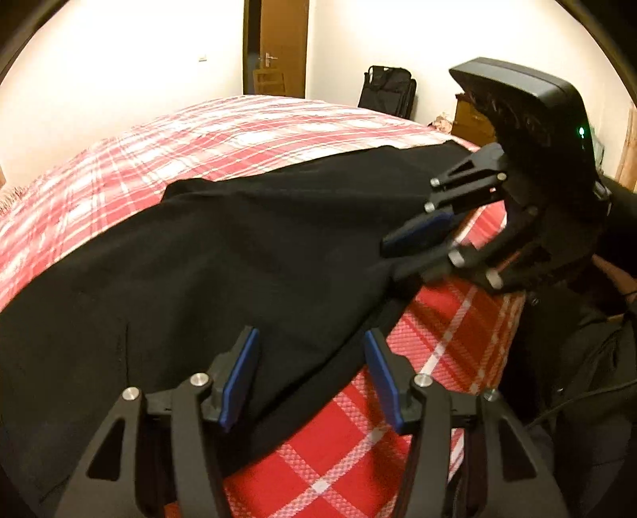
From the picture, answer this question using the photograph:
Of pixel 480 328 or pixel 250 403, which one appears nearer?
pixel 250 403

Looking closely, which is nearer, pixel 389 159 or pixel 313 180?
pixel 313 180

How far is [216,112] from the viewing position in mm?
650

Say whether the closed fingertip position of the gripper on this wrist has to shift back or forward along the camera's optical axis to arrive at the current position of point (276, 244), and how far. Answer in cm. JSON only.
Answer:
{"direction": "forward", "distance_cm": 3.5}

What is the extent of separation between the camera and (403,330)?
0.14 meters

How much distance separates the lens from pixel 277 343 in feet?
0.40

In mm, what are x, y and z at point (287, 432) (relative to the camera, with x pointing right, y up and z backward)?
(-11, -74, -94)

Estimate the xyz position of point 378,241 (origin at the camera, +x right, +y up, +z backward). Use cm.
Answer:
(5.1, 2.3, -17.9)

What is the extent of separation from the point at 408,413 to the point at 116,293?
0.17 meters

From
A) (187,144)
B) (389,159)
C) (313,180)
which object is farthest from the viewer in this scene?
(187,144)

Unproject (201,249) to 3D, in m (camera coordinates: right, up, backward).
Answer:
(-0.075, 0.015, -0.154)

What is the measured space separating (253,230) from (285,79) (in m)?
2.62

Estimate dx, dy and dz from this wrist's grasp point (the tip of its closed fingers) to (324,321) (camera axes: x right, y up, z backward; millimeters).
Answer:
(7, 7, -2)

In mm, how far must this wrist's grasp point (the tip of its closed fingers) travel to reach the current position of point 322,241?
71

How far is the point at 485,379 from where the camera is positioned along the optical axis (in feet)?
0.41

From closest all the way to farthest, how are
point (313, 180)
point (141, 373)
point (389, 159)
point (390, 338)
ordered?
1. point (141, 373)
2. point (390, 338)
3. point (313, 180)
4. point (389, 159)

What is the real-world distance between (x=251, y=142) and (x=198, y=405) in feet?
1.30

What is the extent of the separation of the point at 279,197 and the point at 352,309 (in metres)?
0.10

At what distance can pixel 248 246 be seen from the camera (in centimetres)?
16.2

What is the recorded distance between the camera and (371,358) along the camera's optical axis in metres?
0.10

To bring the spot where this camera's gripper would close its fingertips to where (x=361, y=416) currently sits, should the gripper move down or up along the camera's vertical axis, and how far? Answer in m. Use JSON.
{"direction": "down", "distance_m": 0.036}

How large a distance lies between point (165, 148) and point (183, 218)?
1.174 ft

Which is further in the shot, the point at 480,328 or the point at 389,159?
the point at 389,159

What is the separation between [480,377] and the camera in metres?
0.12

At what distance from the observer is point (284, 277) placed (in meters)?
0.15

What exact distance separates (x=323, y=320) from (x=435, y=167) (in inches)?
12.22

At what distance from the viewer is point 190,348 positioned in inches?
4.45
